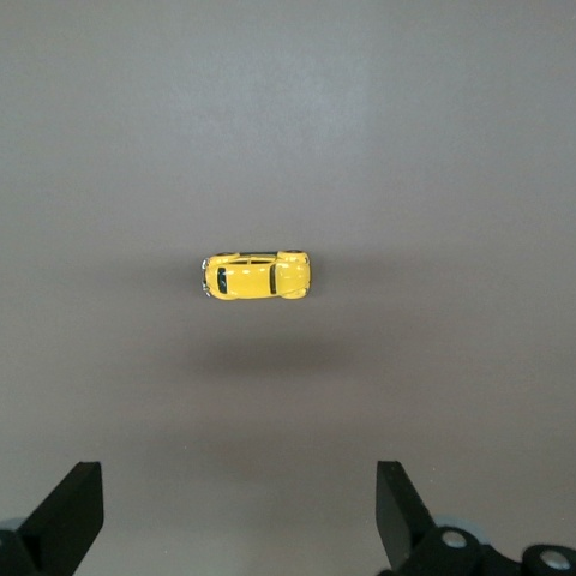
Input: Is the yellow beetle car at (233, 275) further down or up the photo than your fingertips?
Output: Up
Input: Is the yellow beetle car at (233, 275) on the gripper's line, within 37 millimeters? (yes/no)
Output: No
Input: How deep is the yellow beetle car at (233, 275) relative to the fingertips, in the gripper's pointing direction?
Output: 12 inches
